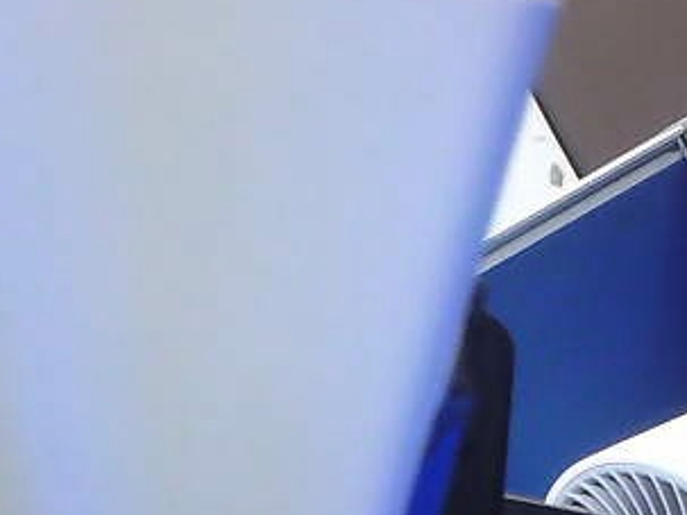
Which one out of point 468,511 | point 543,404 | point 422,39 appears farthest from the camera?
point 543,404

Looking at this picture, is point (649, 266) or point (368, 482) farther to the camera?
point (649, 266)

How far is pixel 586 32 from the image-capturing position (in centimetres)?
184.7

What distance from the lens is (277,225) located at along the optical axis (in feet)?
0.226

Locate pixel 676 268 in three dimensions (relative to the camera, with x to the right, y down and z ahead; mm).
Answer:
(246, 9, 788)

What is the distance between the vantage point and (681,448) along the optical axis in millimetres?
611

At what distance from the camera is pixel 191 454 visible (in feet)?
0.235

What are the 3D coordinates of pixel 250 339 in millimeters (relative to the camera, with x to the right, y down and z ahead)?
(-6, 6, 70)

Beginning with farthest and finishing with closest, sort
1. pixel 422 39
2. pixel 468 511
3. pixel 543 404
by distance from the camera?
pixel 543 404 > pixel 468 511 > pixel 422 39

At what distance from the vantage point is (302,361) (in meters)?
0.071

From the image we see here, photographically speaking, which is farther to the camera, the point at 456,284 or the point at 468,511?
the point at 468,511

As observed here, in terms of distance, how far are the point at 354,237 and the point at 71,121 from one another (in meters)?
0.020

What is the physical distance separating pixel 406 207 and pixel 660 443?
0.596 metres

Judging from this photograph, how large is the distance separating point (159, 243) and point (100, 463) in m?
0.016

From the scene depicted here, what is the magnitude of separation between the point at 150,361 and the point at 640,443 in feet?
1.983

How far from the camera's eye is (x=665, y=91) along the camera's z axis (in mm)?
1841

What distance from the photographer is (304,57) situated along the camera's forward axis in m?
0.067

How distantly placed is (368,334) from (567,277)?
0.719 metres

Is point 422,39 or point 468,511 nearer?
point 422,39

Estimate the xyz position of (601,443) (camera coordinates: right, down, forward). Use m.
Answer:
(0.190, 0.137, 0.769)

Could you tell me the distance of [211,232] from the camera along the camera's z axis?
0.225ft

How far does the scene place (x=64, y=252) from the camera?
0.068 m
